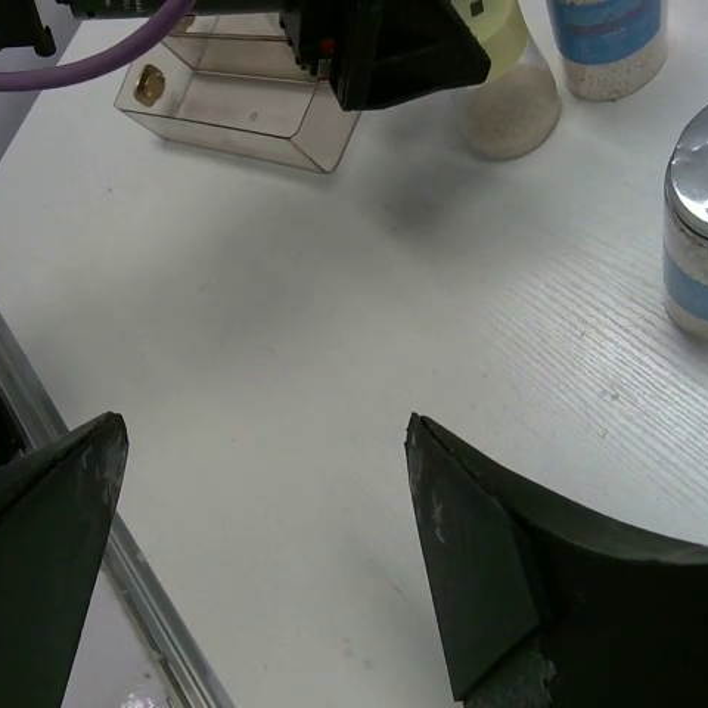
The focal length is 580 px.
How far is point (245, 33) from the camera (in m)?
0.493
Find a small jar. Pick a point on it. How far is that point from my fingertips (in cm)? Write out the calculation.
Where the fingertips would meet: at (266, 427), depth ≈ 14.9 cm
Small jar: at (609, 40), depth ≈ 31.7 cm
Forward = object depth − fingertip depth = 31.7 − 14.9 = 16.8 cm
Right of the fingertips ≈ 18.3 cm
Down from the fingertips ≈ -19.5 cm
Total distance = √(forward² + right² + down²) = √(16.8² + 18.3² + (-19.5)²) = 31.6 cm
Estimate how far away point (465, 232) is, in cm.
40.1
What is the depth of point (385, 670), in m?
0.369
